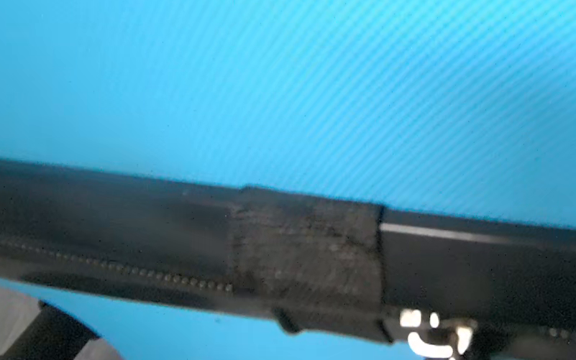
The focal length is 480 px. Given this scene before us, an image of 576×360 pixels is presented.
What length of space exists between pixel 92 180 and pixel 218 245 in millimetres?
27

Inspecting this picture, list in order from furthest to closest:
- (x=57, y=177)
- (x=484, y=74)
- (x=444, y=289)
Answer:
(x=57, y=177) > (x=444, y=289) > (x=484, y=74)

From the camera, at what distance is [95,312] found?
14.7cm

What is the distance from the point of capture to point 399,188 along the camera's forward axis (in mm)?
77

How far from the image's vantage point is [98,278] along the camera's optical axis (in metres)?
0.124

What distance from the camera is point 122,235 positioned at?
4.39 inches

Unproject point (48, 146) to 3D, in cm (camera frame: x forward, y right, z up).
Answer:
(10.9, -4.1, 0.7)

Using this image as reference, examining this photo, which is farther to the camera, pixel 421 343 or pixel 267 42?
pixel 421 343

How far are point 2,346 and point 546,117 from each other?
0.303m

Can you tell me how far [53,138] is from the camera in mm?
107

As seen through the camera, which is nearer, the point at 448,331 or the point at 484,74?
the point at 484,74

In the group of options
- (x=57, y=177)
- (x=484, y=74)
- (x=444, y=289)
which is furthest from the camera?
(x=57, y=177)

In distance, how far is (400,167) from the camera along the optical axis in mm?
74

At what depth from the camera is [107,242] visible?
115mm

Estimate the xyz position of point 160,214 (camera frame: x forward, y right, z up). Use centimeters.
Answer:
(10.3, -2.1, -0.5)

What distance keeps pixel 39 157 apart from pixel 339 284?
0.207 ft

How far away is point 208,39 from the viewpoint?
0.245 ft

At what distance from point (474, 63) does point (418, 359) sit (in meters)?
0.069

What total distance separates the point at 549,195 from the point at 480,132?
1.5cm

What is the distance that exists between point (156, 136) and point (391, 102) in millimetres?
44

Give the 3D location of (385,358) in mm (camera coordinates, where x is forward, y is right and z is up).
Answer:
(110, 22, -36)

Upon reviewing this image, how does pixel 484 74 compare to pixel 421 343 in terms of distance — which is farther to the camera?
pixel 421 343

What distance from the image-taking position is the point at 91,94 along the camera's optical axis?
3.71 inches
